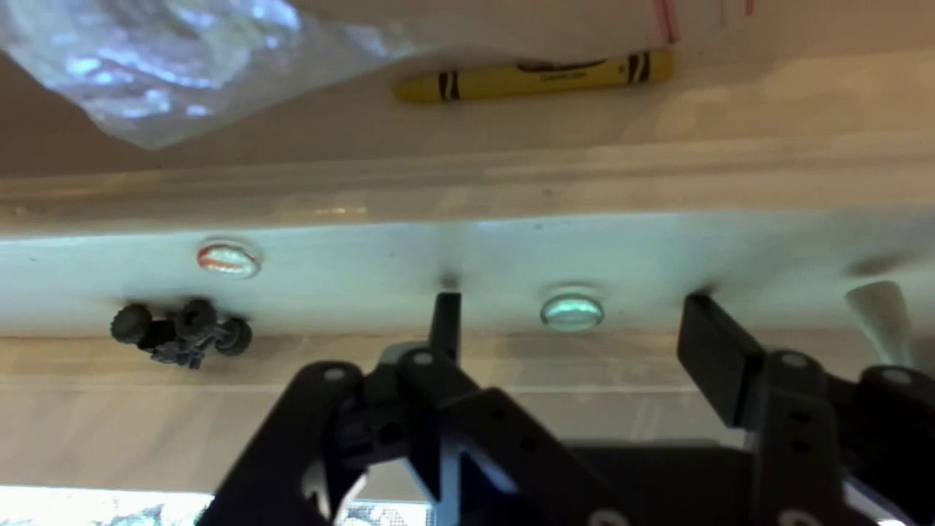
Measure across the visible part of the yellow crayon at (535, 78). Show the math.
Actual size ≈ 9.1 cm
Opposite edges: (393, 93), (674, 64)
Size in the image = sqrt((674 - 393)^2 + (93 - 64)^2) = 282 px
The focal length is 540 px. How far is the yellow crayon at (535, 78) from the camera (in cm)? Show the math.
Depth = focal length * actual size / size in the image = 540 * 9.1 / 282 = 17.4 cm
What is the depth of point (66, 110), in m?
0.20
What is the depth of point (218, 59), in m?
0.08
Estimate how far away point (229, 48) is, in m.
0.08
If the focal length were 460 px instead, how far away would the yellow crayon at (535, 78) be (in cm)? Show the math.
Depth = focal length * actual size / size in the image = 460 * 9.1 / 282 = 14.8 cm
